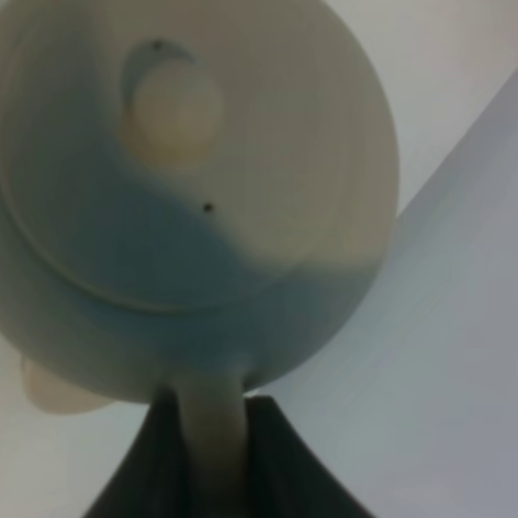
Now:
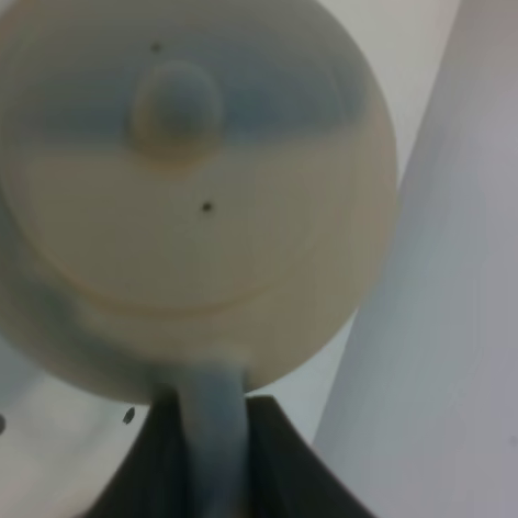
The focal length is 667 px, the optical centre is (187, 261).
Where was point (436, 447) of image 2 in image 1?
[484, 316]
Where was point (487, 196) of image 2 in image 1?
out of view
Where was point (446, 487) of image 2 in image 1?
[480, 354]
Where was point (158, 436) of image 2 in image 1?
on the gripper
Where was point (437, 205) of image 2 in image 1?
out of view
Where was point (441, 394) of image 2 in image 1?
[510, 269]
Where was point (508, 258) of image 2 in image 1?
out of view
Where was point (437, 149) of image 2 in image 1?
out of view
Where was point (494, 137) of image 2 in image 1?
out of view
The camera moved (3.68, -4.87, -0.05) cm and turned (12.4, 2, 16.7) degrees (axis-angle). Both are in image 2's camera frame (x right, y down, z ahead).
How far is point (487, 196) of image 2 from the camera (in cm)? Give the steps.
Match in image 1: out of view, so can't triangulate
Estimated depth ≈ 45.8 cm
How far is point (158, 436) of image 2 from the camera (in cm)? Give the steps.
Match in image 1: it moves with the camera, so can't triangulate
Estimated depth ≈ 10.1 cm
